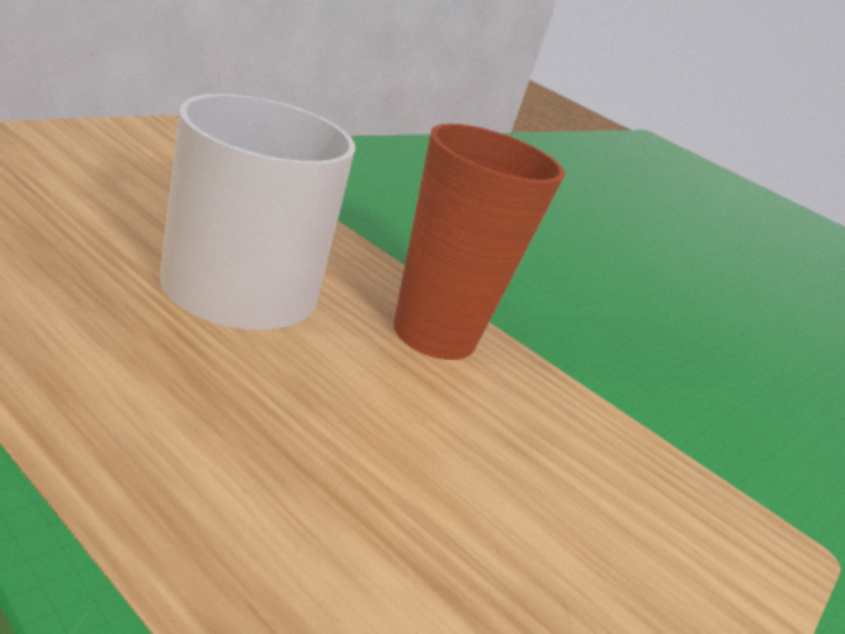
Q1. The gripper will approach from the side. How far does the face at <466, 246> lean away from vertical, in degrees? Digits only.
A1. 5

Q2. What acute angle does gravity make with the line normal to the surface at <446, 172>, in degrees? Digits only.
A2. 85

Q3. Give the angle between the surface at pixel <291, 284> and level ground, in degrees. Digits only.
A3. 90

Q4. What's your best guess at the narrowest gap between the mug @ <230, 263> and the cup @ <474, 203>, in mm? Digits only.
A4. 36

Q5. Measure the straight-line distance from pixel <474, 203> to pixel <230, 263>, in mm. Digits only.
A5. 122

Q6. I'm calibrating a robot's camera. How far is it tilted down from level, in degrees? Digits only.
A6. 29

